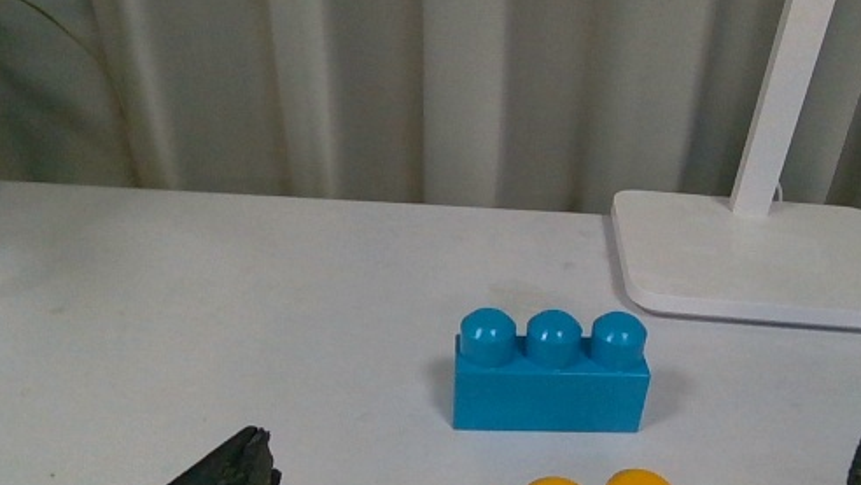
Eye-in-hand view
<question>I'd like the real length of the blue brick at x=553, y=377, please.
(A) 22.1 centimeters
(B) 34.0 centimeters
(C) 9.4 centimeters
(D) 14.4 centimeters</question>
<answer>(C)</answer>
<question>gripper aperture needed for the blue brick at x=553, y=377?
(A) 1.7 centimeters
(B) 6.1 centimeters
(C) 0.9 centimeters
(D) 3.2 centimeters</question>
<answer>(B)</answer>
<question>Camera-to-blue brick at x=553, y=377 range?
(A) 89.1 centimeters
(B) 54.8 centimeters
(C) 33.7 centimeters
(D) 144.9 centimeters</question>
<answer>(C)</answer>
